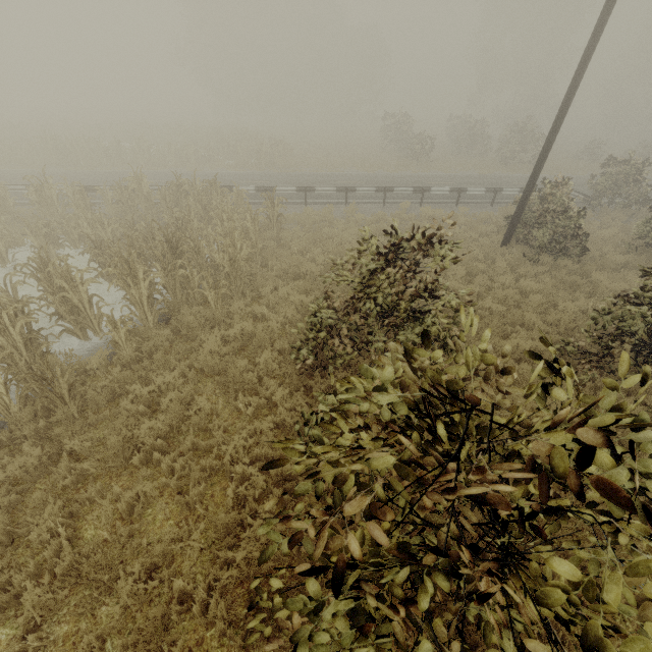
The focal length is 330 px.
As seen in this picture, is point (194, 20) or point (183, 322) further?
point (194, 20)

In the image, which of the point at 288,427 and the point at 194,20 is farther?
the point at 194,20

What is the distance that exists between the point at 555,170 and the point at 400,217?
21.2 meters

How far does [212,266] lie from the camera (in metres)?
10.7

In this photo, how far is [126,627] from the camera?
3684mm

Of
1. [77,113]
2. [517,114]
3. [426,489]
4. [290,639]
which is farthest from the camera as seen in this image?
[77,113]

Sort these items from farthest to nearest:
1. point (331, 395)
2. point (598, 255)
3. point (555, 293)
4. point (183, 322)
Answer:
point (598, 255), point (555, 293), point (183, 322), point (331, 395)

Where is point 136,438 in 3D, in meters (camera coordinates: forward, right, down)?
(5.36, -3.12, 1.85)

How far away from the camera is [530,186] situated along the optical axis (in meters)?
11.1

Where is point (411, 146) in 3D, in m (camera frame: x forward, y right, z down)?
(27.33, 7.13, -15.07)

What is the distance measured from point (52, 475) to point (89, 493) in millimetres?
568

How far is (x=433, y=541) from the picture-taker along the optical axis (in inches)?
99.5

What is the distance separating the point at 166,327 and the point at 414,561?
25.6 ft

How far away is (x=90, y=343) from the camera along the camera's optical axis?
780 centimetres

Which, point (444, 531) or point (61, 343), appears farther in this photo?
point (61, 343)

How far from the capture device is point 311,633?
1.97 meters

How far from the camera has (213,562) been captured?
421 cm

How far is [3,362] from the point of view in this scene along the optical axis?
5.78m

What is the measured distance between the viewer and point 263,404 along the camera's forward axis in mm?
6152

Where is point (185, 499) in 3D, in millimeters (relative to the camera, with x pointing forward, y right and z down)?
(4574, -1965, 2437)

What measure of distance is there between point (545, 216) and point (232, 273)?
33.7 ft
